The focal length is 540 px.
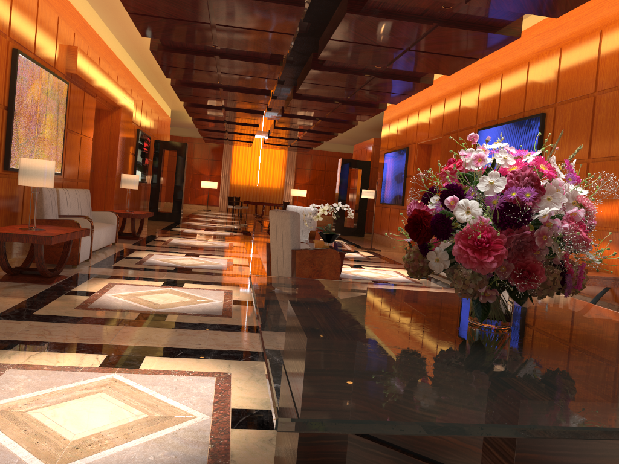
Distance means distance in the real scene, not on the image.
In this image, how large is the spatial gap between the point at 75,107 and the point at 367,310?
27.7 feet

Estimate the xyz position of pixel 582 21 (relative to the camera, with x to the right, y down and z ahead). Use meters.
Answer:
(3.48, -2.41, 6.83)

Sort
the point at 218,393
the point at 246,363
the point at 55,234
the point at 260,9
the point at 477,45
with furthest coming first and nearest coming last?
1. the point at 477,45
2. the point at 260,9
3. the point at 55,234
4. the point at 246,363
5. the point at 218,393

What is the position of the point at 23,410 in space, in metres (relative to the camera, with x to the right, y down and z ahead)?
(-1.35, 0.95, 2.54)

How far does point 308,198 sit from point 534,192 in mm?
27468

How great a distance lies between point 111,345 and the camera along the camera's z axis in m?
3.65

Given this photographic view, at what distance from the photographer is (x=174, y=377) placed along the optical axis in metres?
3.14

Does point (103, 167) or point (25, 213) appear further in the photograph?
point (103, 167)

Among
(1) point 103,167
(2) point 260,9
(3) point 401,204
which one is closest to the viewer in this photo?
(2) point 260,9

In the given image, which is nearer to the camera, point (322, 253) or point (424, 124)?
point (322, 253)

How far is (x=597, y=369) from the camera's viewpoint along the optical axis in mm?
1387

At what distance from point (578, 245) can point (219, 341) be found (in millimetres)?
2959

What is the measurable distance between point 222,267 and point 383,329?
6.35 meters

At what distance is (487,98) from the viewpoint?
9229 mm

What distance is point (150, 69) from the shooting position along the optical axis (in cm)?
1438

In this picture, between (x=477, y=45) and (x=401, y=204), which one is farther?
(x=401, y=204)

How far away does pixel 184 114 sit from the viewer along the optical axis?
22.7 m

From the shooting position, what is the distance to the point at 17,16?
6.41 meters

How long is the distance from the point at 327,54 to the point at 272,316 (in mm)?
6850

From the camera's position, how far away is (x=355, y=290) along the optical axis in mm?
2294

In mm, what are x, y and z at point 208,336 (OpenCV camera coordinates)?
(-776, 963, 4103)

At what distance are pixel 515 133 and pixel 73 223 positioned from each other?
20.8 ft

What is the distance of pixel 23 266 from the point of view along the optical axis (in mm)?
5832
